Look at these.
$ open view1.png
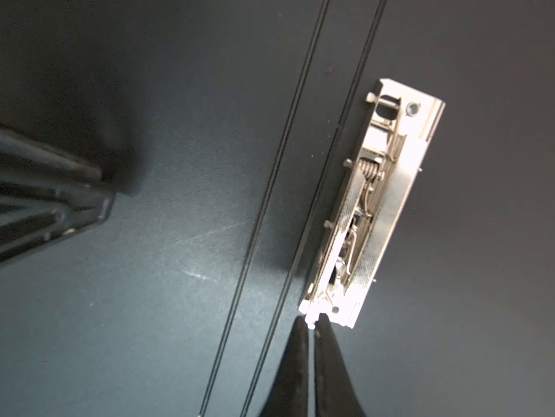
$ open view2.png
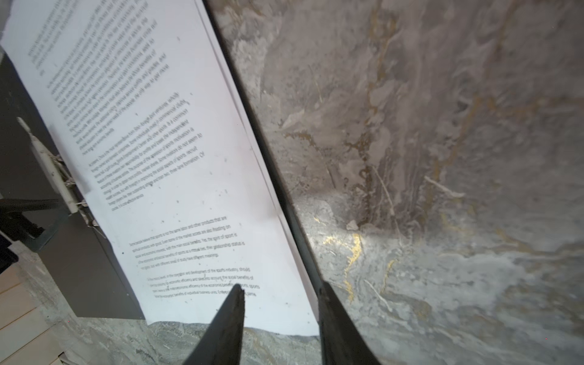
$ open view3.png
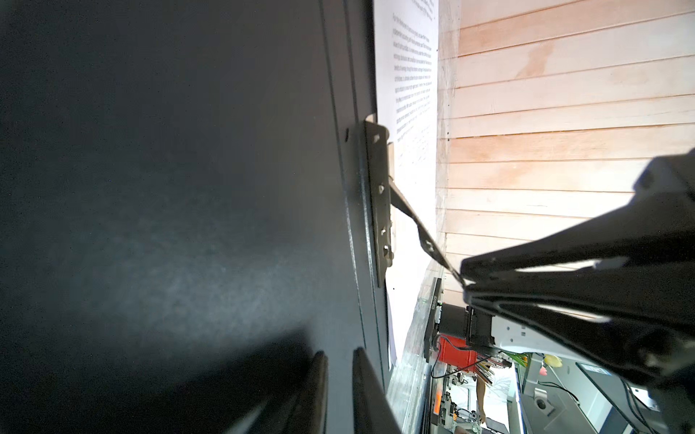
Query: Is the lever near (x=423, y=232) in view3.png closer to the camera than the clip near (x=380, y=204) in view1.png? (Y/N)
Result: N
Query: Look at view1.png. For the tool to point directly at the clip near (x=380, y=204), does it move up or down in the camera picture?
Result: up
